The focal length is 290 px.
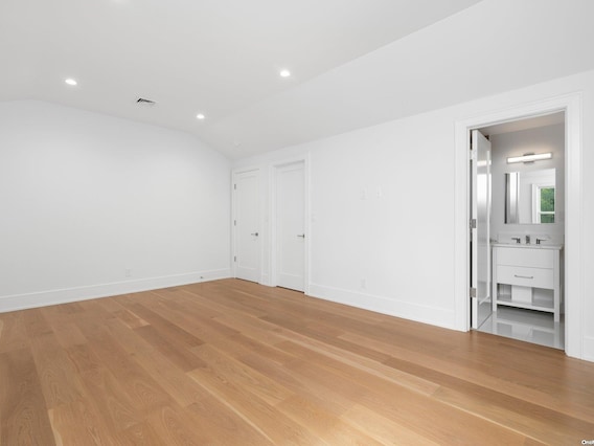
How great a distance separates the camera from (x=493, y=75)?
2.87 metres

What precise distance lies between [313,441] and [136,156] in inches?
202

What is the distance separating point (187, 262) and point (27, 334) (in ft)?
9.03

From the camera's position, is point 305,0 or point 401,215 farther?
point 401,215

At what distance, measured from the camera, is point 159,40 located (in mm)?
2669

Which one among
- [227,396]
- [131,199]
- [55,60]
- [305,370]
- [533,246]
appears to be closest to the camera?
[227,396]

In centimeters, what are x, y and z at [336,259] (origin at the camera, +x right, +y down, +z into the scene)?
(59, 55, 452)

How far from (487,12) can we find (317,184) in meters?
2.88

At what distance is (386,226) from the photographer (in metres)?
3.94

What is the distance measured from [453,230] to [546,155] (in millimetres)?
2182

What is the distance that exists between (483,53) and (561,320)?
10.7ft

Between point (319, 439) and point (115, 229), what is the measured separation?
15.3ft

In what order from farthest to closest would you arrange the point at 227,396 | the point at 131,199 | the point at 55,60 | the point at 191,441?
the point at 131,199 > the point at 55,60 > the point at 227,396 > the point at 191,441

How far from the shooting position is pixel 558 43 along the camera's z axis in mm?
2456

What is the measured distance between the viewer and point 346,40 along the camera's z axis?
106 inches

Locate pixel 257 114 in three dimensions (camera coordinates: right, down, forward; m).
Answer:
(-0.62, -1.69, 4.54)

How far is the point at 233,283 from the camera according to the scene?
5792 mm

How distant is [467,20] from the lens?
95.8 inches

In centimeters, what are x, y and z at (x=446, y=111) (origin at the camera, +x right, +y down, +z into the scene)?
(169, -127, 341)

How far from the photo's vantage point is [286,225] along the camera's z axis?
216 inches

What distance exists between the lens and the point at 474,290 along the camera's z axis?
3.37 meters

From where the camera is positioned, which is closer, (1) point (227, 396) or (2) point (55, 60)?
(1) point (227, 396)

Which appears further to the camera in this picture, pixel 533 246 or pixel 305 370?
pixel 533 246
